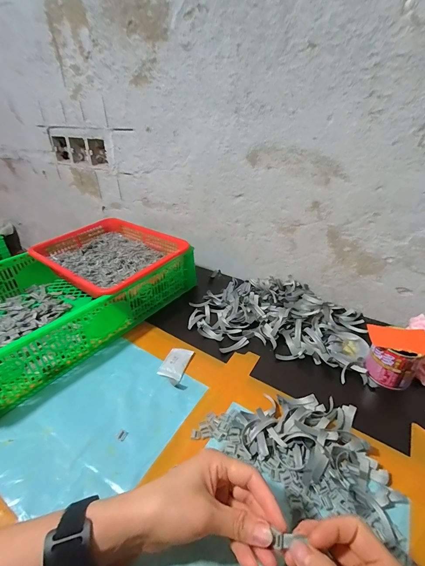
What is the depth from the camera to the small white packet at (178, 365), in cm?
47.1
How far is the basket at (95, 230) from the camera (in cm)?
63.3
